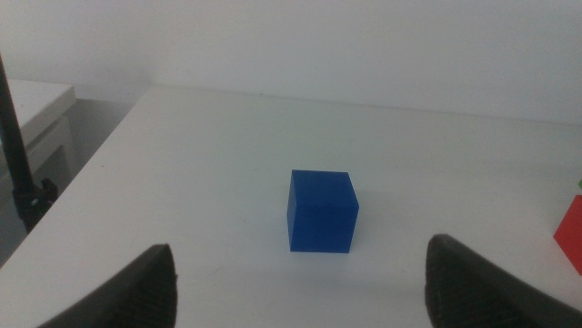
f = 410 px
Q: From where this photo was taken, how far away is the spot at (142, 169), in millimeters?
A: 434 mm.
Q: From where this photo was taken, how far away is the blue cube at (320, 211), in millimeters?
A: 318 mm.
Q: From where this photo was taken, how far away is the spot at (46, 117), in millimeters?
A: 558 mm.
Q: From where this photo was taken, how far away is the spot at (255, 220), in millimeters?
A: 377 mm.
